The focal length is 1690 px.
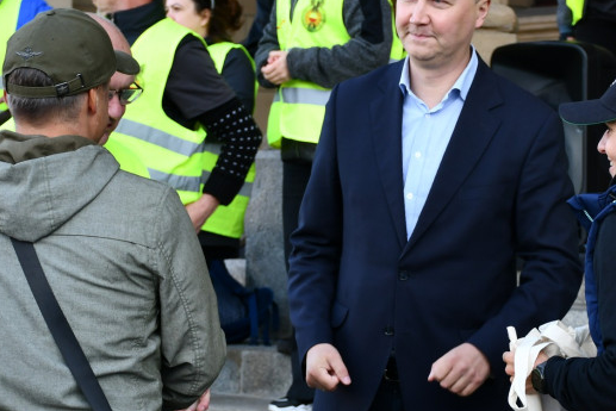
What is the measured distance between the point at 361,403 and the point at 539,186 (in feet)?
2.22

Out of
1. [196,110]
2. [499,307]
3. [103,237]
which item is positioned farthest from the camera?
[196,110]

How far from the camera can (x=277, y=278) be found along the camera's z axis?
8472mm

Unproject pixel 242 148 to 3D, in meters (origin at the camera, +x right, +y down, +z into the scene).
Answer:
(-0.25, -0.22, 6.47)

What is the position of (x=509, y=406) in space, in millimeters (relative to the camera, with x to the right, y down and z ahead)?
(486, 486, 4062)

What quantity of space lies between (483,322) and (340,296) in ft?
1.22

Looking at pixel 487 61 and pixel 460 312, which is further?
pixel 487 61

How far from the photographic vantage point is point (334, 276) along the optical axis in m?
4.30

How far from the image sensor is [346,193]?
4.21 metres

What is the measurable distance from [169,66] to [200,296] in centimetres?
286

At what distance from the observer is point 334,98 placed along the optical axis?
4327mm

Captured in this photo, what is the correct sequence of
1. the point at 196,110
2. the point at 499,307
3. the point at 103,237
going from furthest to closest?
the point at 196,110
the point at 499,307
the point at 103,237

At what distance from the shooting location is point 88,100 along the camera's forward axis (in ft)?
11.9

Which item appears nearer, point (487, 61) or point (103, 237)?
point (103, 237)

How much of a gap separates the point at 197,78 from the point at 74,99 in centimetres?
286

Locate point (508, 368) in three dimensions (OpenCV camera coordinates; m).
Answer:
(0.44, 0.36, 3.68)

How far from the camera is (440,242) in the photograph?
4072 millimetres

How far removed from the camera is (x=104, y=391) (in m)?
3.48

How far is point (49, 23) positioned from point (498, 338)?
1.27 metres

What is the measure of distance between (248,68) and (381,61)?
5.59 ft

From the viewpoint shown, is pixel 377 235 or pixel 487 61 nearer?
pixel 377 235

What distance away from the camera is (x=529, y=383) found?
3.65 m

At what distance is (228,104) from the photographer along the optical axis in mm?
6471
